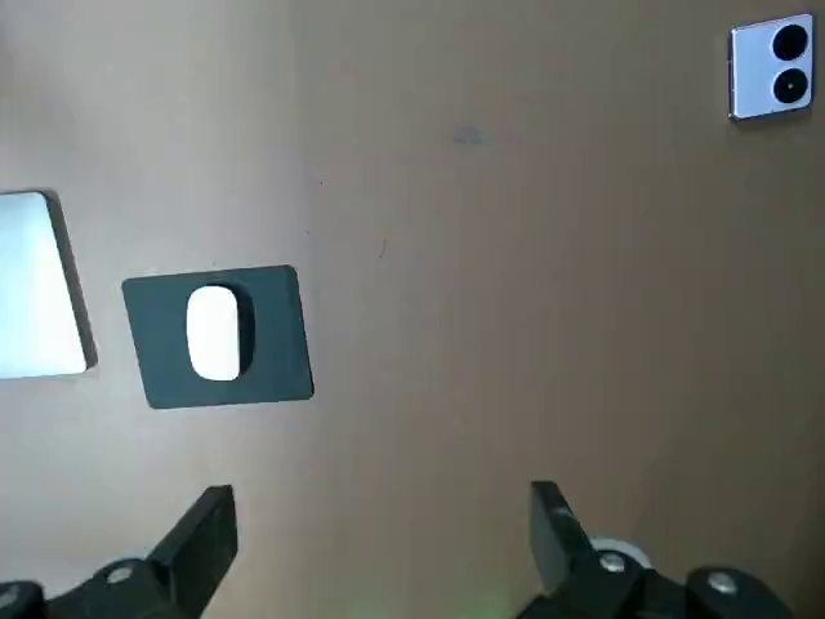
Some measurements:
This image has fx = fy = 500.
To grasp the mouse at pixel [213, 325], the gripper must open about 6.1 cm.
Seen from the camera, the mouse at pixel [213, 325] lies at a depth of 56.4 cm.
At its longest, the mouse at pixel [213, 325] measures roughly 11.0 cm.
